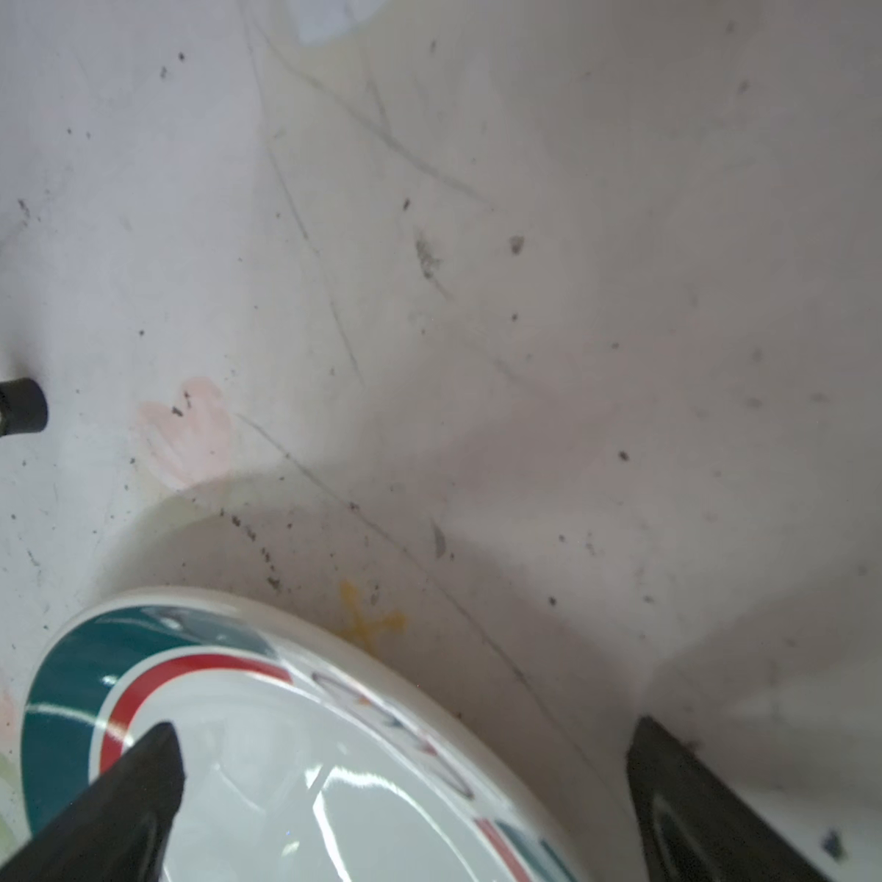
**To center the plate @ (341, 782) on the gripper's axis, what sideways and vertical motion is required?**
Move 0.7 inches left and 1.8 inches down to align with the plate.

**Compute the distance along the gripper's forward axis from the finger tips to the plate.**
About 0.9 inches, forward only.

